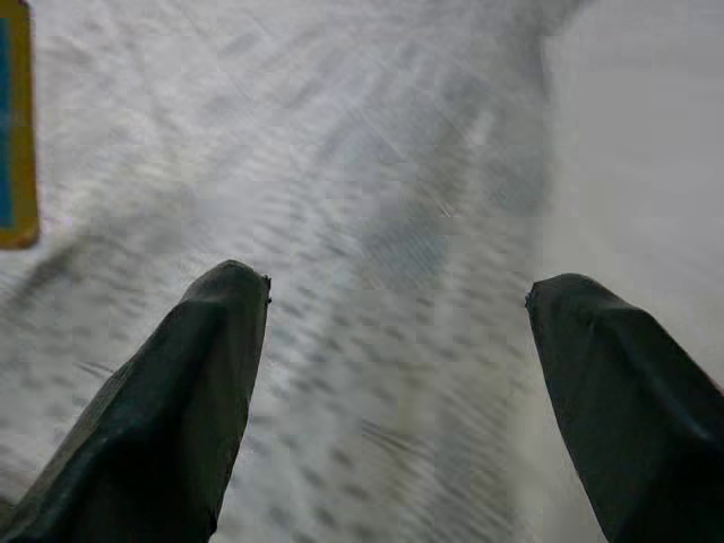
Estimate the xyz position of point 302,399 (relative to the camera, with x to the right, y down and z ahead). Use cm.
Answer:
(-3.3, 7.0, 24.2)

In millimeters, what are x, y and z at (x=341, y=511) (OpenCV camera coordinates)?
(-10, 110, 205)

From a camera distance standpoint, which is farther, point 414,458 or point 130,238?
point 130,238

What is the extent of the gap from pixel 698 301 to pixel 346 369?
166 mm

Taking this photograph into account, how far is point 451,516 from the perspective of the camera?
0.676 feet

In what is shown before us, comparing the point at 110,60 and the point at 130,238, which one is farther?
the point at 110,60

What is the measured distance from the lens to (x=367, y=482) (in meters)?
0.21

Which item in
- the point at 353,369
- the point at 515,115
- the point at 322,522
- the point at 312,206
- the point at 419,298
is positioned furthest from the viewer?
the point at 515,115

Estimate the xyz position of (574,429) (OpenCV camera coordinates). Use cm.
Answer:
(3.8, 3.0, 8.4)

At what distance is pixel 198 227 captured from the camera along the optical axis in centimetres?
33.4

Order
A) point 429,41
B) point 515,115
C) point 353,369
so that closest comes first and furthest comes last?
point 353,369 → point 515,115 → point 429,41

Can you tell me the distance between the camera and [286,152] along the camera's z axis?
1.364ft

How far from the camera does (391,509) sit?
20.7cm

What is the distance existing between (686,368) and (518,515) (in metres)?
0.18

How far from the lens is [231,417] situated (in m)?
0.08

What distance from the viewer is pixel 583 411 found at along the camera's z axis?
0.08m

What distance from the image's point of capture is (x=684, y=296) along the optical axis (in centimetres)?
16.5

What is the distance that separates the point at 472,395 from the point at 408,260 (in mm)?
110

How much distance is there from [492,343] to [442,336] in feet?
0.10

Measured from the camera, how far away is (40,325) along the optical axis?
26.5cm

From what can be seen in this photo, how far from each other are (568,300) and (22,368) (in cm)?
27.7

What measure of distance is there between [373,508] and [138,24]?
0.69 metres
